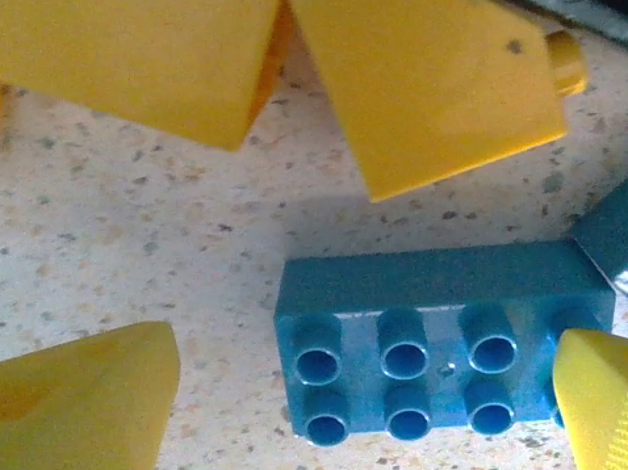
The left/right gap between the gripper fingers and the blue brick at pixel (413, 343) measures 9 mm to the right.
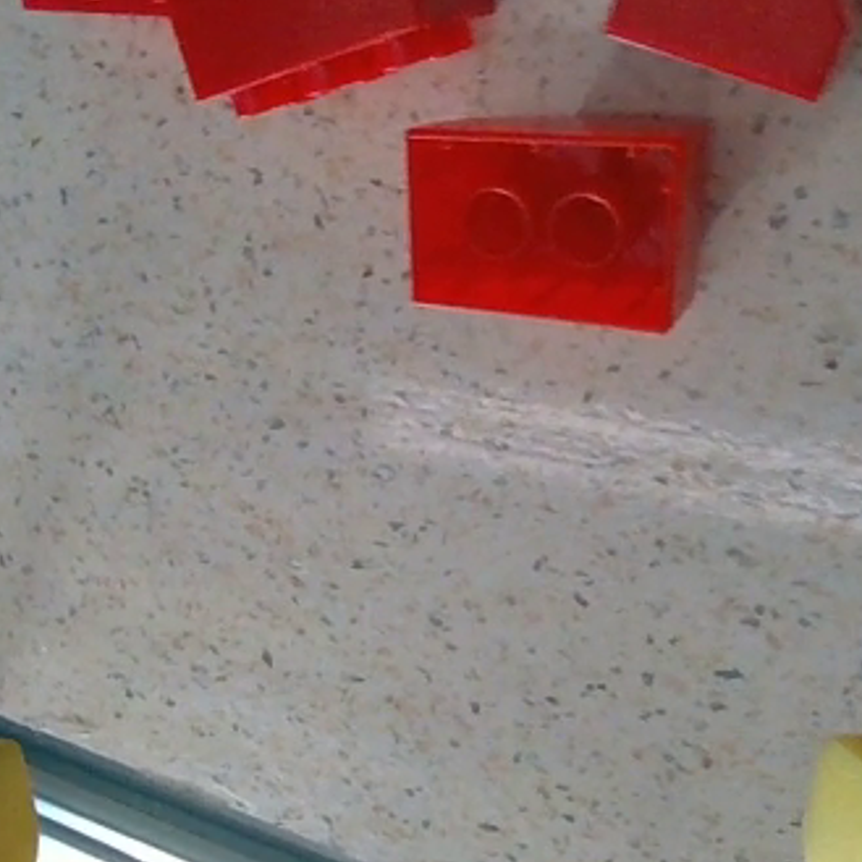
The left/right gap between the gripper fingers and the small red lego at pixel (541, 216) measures 22 mm to the right.
